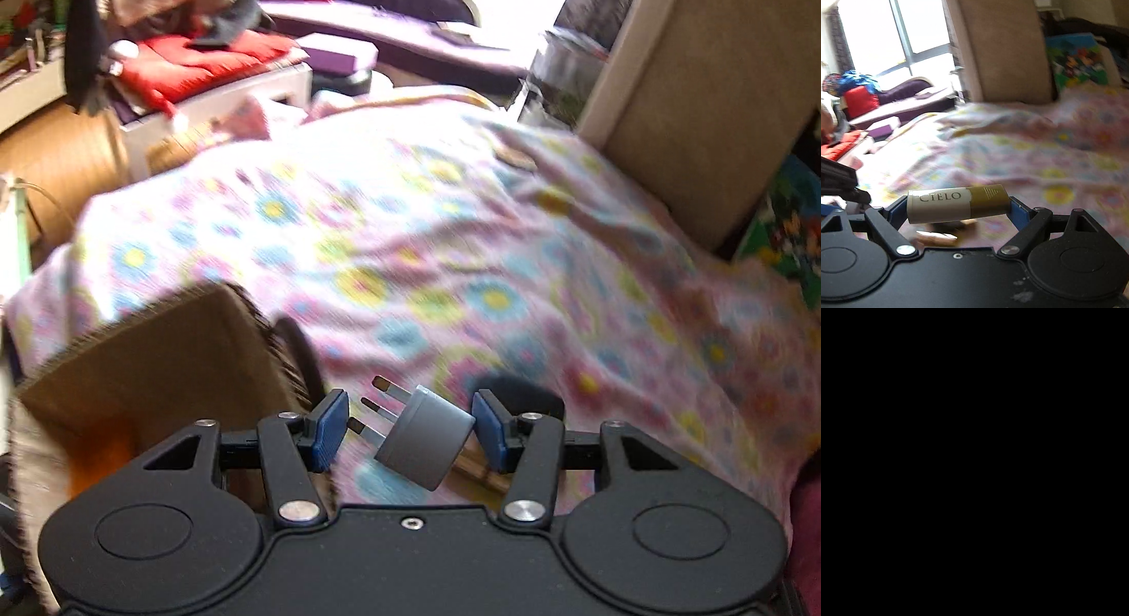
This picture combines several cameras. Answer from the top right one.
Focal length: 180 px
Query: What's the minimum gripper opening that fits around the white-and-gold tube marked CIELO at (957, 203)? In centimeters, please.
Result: 2.4 centimeters.
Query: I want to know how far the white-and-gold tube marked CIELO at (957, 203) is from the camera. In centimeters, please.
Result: 11.9 centimeters.
